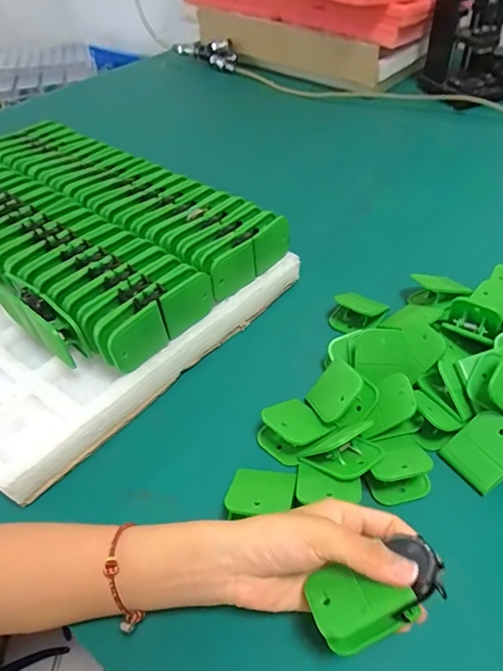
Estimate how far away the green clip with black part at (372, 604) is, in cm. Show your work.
Opposite edges: (315, 624), (442, 561)
Real span ≈ 8.2 cm
Span in pixels = √((442 - 315)² + (624 - 561)²) = 142 px
Focal length ≈ 470 px
Distance = focal length · real span / span in pixels = 470 · 8.2 / 142 = 27.1 cm
